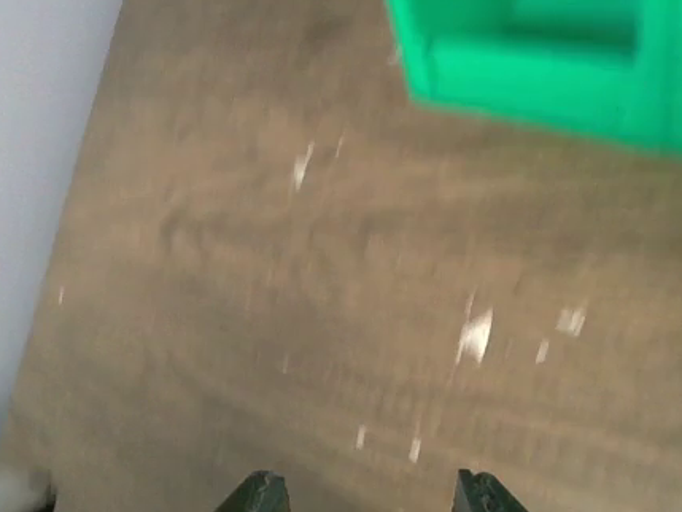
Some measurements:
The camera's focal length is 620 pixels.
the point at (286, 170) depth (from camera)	387 millimetres
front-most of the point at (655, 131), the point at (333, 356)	The point at (655, 131)
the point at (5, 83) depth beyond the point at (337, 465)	335 millimetres
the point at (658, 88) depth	186 millimetres
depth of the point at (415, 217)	305 millimetres
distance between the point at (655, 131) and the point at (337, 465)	205 millimetres
